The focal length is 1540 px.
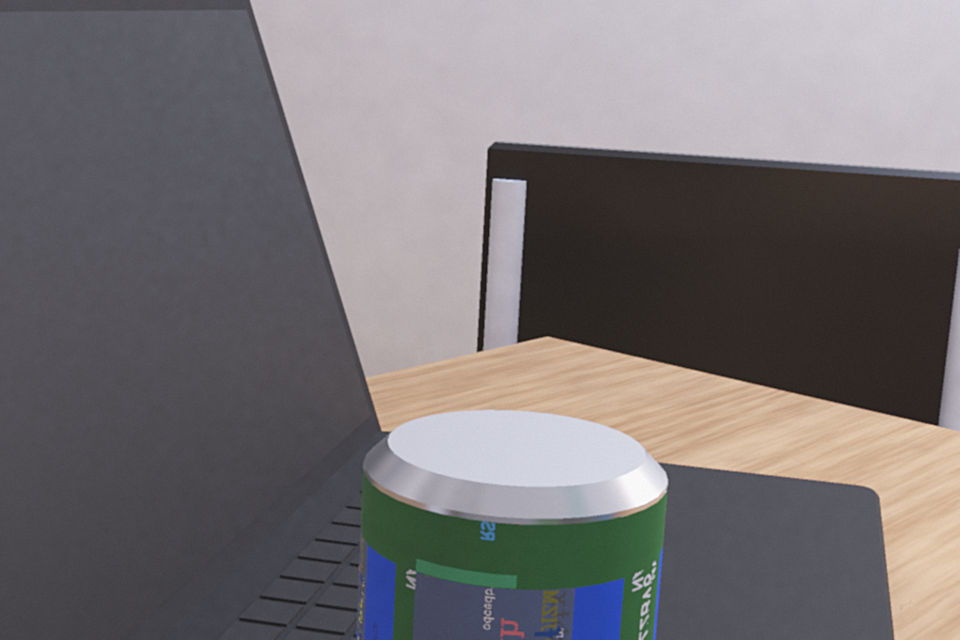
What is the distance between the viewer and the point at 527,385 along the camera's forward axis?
0.84 metres

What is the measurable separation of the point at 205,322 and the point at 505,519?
32.9 cm

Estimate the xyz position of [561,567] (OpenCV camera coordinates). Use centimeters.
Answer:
(1.3, 4.0, 24.7)

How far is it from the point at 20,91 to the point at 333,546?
0.19 metres

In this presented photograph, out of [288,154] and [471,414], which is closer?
[471,414]

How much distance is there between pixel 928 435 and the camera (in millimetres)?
789

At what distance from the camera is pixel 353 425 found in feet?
2.20

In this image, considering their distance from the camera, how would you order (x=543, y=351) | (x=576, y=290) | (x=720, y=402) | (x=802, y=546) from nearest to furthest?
(x=802, y=546) → (x=720, y=402) → (x=543, y=351) → (x=576, y=290)

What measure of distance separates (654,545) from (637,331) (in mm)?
1034

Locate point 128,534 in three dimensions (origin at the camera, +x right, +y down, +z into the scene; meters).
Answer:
(-0.107, 0.065, 0.468)

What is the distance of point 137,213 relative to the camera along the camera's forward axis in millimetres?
525

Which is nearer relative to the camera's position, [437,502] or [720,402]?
[437,502]

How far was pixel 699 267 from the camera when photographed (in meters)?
1.27

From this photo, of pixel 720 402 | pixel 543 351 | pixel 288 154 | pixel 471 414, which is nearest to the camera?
pixel 471 414

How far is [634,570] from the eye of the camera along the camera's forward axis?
256 mm

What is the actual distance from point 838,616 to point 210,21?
33.8 centimetres

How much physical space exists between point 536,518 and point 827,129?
210.1cm

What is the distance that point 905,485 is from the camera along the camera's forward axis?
2.309 ft

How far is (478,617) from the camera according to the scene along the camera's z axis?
248 mm

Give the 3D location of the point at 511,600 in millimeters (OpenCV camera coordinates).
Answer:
(5, 45, 247)

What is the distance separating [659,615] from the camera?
0.51 meters

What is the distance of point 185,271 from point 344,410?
0.449 ft

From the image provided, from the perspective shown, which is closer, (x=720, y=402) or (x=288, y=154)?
(x=288, y=154)
